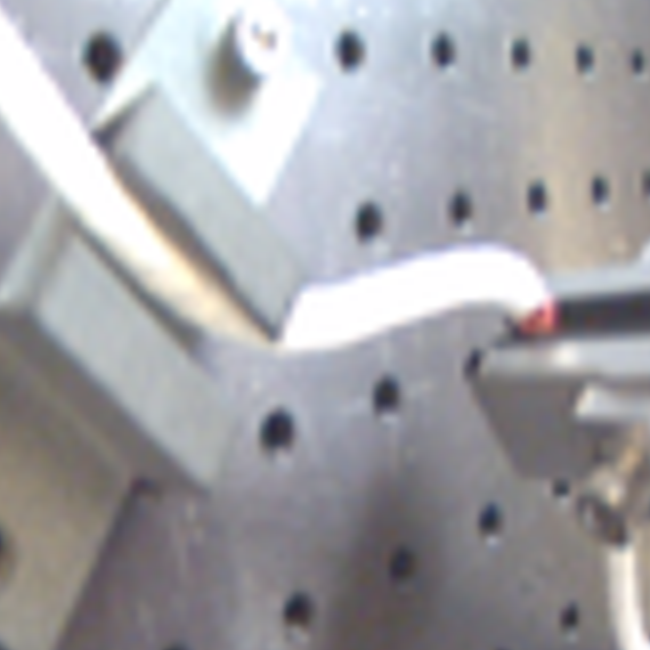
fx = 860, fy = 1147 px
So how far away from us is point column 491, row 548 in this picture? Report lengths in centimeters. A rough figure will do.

17

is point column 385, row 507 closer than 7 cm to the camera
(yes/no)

no

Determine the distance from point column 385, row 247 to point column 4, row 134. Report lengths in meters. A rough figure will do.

0.07

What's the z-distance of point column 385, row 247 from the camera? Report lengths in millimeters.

159

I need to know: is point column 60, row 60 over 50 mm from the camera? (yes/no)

yes

